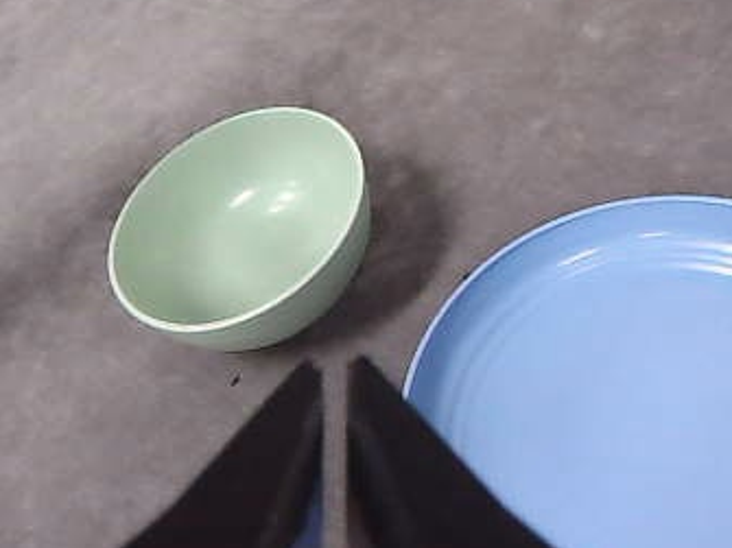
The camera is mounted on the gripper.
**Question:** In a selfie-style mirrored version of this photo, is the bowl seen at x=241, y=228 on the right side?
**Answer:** Yes.

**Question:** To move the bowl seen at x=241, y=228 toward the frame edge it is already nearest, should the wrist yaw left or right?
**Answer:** Right.

